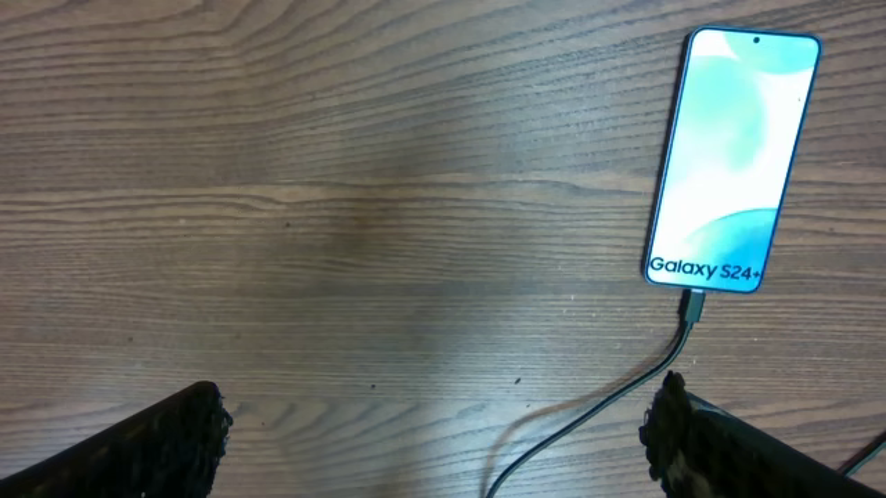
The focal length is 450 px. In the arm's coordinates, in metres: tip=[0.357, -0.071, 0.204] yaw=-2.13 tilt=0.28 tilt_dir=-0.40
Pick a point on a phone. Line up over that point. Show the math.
Phone: pixel (749, 67)
Going straight down, the gripper lands at: (457, 244)
Gap right in the picture ≈ 0.172 m
Gap up in the picture ≈ 0.112 m
Picture right, in the arm's axes = (cos(yaw), sin(yaw)) = (cos(-2.13), sin(-2.13)) = (-0.531, -0.848)
Picture up, in the arm's axes = (-sin(yaw), cos(yaw)) = (0.848, -0.531)
Move = gap right × picture right + gap up × picture up = 0.172 × (-0.531, -0.848) + 0.112 × (0.848, -0.531) = (0.004, -0.205) m
Target = tip + move = (0.357, -0.071) + (0.004, -0.205) = (0.361, -0.276) m
Length of the move = √(0.004² + (-0.205)²) = 0.205 m
Lined up before the move (within 0.02 m)? 0.205 ≥ 0.02, so no
